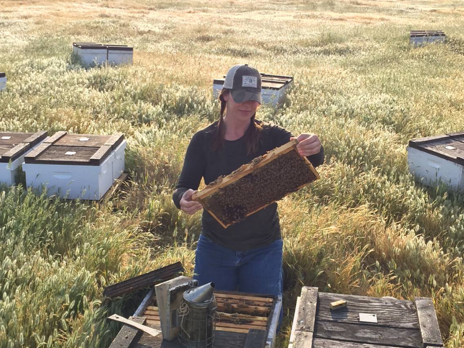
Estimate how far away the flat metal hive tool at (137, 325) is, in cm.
373.0
